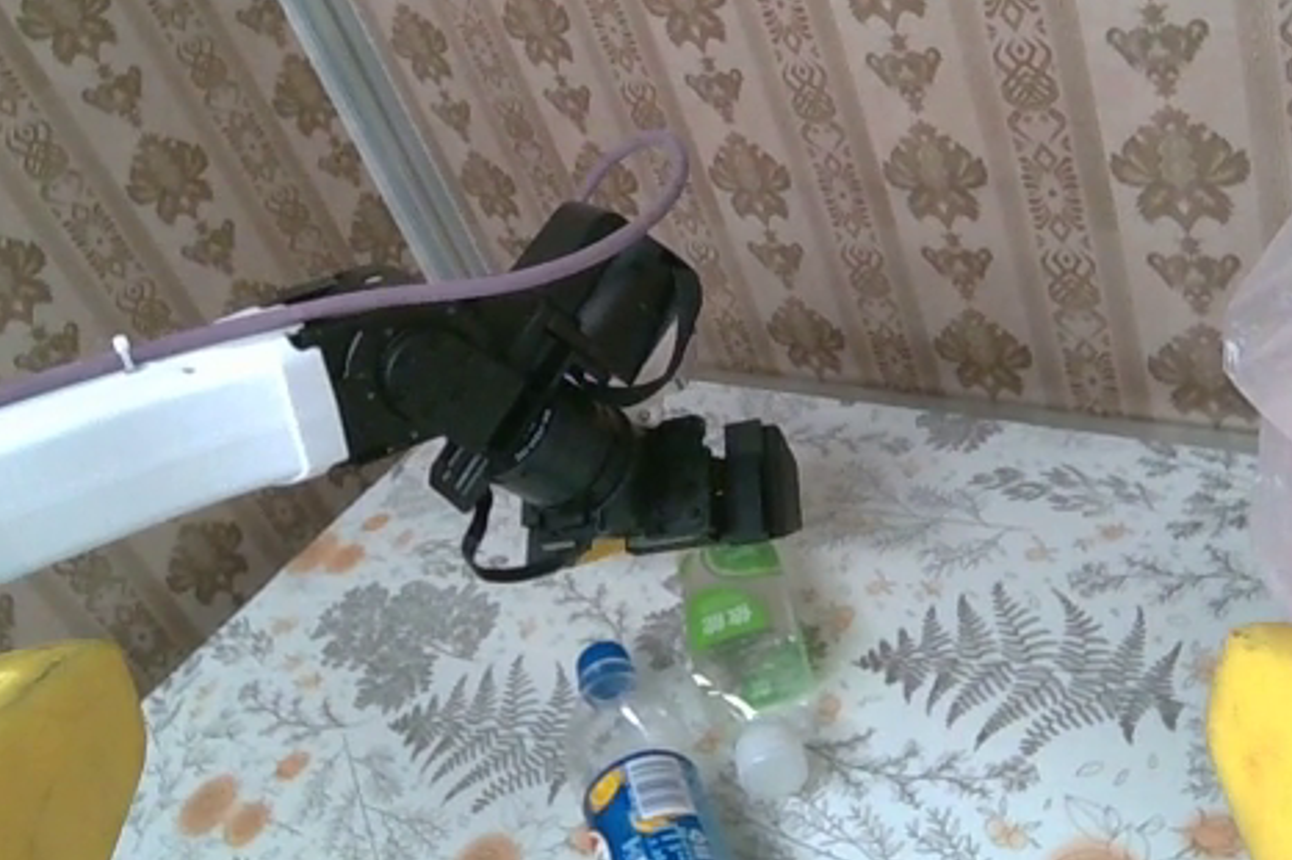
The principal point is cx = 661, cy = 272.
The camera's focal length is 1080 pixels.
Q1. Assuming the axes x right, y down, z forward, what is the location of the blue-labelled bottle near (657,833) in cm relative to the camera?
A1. (-0.2, 23.9, 45.7)

